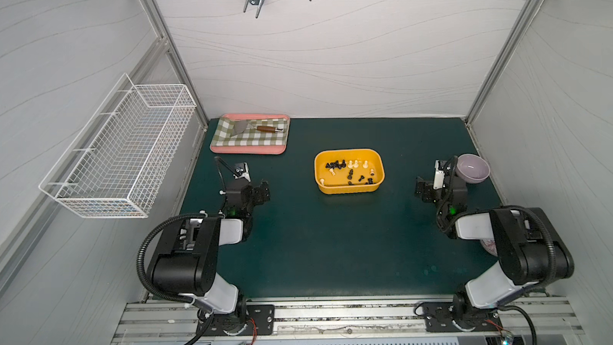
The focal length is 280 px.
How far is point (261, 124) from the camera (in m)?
1.21
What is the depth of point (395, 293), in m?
0.80
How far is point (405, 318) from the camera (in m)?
0.77
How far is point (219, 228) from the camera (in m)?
0.52
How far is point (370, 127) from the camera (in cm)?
121.1
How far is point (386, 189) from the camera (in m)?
1.01
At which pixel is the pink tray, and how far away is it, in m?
(270, 149), 1.128 m
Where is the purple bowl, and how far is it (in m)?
(470, 168), 1.049 m
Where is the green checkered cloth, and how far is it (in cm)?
(223, 135), 117.0 cm
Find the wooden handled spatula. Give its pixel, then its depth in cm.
(240, 126), 120.4 cm
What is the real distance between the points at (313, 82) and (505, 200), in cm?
85.7
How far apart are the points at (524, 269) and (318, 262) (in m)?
0.54
